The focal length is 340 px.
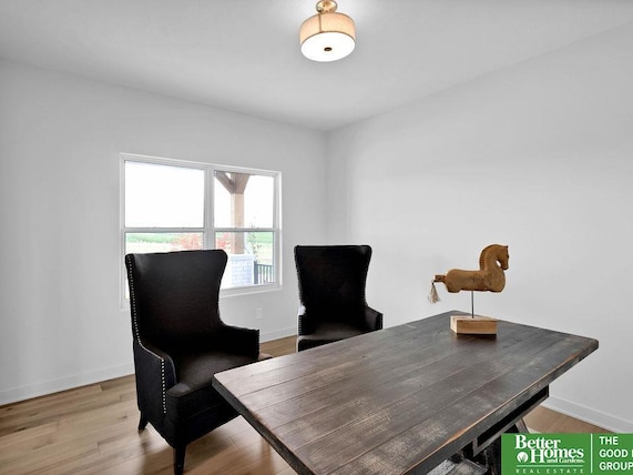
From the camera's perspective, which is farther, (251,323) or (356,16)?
(251,323)

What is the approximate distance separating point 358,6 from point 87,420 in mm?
3097

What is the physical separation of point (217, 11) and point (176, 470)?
98.1 inches

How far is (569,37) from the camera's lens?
2321 millimetres

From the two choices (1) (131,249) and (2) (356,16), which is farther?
(1) (131,249)

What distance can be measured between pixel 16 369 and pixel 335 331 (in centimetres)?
240

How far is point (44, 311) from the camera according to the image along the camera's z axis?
256cm

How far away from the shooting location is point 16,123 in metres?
2.45

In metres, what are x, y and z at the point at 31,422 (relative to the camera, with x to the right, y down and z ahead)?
(-1.88, 1.22, 2.18)

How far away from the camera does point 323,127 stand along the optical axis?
13.7 feet

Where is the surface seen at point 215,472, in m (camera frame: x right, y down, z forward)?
(-0.53, 1.22, 1.75)

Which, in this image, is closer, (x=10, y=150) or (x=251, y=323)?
(x=10, y=150)

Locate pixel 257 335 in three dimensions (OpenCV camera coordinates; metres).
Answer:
(-0.38, 0.63, 2.16)

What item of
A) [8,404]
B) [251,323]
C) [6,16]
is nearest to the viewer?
[6,16]

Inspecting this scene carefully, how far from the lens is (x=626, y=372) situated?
7.17 feet

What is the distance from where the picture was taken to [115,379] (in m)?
2.86

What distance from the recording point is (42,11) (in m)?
1.92

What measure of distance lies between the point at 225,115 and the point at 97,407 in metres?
2.79

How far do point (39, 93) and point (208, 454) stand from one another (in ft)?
9.33

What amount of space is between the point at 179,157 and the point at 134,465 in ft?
8.06

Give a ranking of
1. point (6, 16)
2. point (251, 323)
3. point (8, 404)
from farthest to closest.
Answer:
point (251, 323) > point (8, 404) > point (6, 16)

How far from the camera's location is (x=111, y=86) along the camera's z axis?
2.84m

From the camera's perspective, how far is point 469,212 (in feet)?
9.74
